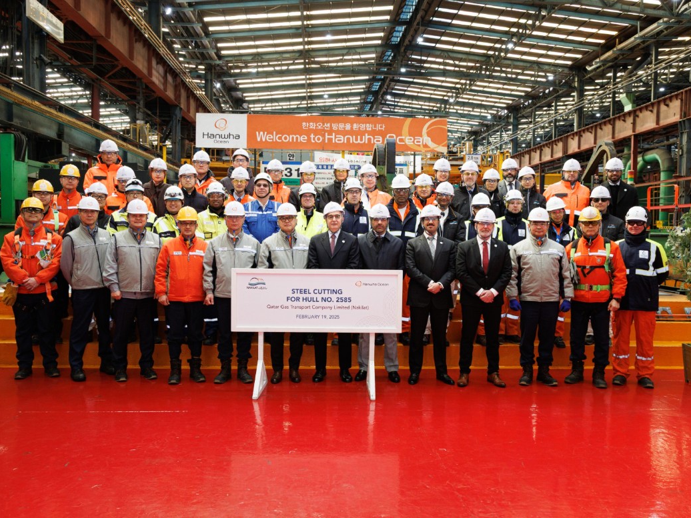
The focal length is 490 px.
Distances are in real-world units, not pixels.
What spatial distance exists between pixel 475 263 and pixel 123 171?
5032 mm

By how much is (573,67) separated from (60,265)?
26216 millimetres

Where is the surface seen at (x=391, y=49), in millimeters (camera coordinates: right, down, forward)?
(2294, -10535, 24720)

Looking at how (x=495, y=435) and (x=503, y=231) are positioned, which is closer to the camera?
(x=495, y=435)

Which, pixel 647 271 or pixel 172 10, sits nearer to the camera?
pixel 647 271

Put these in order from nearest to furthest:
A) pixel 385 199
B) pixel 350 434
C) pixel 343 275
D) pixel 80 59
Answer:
pixel 350 434 < pixel 343 275 < pixel 385 199 < pixel 80 59

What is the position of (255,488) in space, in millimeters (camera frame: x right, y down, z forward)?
(-618, 1580, 3402)

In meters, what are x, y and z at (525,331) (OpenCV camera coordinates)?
(2.14, 0.86, 5.87)

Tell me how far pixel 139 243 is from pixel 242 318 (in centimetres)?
160

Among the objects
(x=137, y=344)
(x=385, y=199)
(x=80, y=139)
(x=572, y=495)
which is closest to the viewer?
(x=572, y=495)

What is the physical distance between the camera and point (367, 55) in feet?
84.1

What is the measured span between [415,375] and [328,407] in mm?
1346

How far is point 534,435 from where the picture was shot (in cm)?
436

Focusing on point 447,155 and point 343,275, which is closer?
point 343,275

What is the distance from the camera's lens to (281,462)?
379 cm

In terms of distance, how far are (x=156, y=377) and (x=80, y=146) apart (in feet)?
27.8

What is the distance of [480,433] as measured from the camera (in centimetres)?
440

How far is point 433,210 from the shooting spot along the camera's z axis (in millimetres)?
5853

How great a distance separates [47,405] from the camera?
196 inches

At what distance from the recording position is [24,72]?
10919 mm

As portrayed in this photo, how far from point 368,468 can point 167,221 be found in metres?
4.18

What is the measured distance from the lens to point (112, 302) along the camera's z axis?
20.2ft

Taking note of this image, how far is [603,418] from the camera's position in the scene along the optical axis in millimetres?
4793
